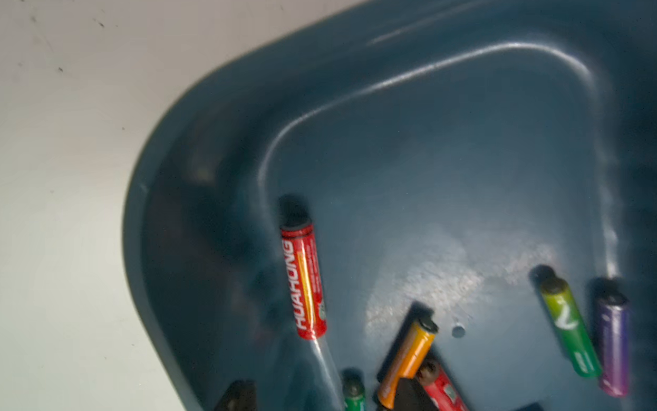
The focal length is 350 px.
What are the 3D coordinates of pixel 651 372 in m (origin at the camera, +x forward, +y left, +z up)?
(0.147, -0.133, -0.064)

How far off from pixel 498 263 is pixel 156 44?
0.156 m

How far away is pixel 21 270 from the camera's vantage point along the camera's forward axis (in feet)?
0.559

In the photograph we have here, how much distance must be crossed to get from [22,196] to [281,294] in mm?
122

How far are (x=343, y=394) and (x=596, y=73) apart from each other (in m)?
0.161

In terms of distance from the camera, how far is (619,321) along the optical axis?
0.460 feet

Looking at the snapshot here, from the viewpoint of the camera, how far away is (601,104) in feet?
0.400

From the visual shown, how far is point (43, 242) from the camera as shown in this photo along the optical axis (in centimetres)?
16.4

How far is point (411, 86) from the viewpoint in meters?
0.127

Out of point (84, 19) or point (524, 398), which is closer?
point (84, 19)

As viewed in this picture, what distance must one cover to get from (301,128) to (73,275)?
0.424ft

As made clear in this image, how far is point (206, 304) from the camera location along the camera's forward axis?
114 millimetres

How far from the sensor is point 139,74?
136mm

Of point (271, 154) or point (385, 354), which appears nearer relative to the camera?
point (271, 154)

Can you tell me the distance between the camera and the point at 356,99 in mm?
130

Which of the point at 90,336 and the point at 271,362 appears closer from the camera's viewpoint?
the point at 271,362

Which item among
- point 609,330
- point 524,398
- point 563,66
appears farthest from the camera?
point 524,398

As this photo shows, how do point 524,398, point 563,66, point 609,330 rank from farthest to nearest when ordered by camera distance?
point 524,398 > point 609,330 > point 563,66

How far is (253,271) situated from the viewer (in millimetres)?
140

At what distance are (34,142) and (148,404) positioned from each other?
13.5 cm

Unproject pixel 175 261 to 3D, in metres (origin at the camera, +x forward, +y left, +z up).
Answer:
(0.104, 0.045, -0.015)

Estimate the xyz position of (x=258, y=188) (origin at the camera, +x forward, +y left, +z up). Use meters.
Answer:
(0.143, 0.028, 0.007)

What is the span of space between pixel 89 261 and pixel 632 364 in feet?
0.799
